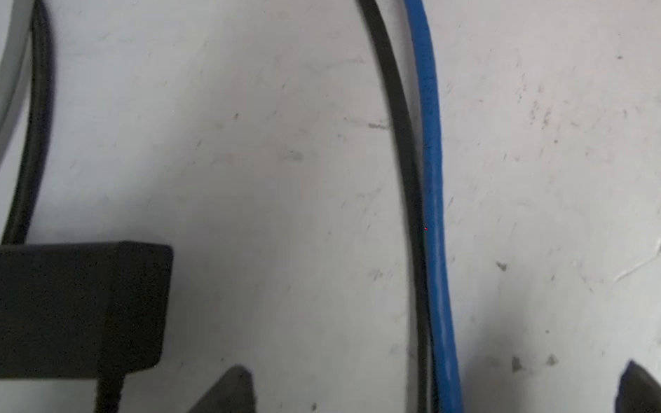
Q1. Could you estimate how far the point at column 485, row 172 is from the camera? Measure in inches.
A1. 5.7 inches from the camera.

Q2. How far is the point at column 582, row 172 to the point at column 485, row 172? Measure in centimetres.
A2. roughly 3.0 centimetres

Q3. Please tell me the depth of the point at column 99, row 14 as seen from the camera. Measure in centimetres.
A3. About 20.8 centimetres from the camera.

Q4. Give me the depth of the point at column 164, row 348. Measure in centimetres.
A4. It's 17.5 centimetres away.

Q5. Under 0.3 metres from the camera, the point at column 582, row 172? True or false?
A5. true

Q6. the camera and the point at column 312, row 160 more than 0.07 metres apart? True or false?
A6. true

